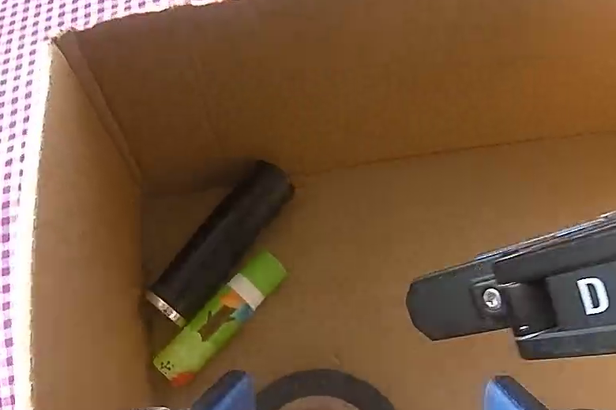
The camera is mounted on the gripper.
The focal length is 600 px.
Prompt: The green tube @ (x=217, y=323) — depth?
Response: I'd say 21.6 cm.

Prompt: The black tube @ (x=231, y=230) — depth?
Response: I'd say 22.8 cm.

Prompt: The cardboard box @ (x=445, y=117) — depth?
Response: I'd say 24.8 cm.

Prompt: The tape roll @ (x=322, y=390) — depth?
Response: I'd say 21.0 cm.

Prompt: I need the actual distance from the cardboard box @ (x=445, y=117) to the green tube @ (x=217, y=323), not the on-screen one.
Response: Close to 12.7 cm.

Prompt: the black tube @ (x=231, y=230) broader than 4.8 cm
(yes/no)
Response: no

